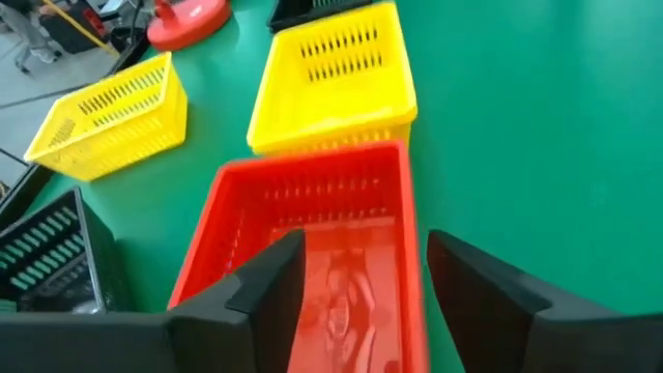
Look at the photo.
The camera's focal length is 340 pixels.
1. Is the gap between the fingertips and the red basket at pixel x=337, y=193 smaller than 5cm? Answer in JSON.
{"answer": false}
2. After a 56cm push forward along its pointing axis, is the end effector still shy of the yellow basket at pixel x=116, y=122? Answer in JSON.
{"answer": false}
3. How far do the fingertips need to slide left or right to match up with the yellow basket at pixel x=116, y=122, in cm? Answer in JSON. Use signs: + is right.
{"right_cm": -22.6}
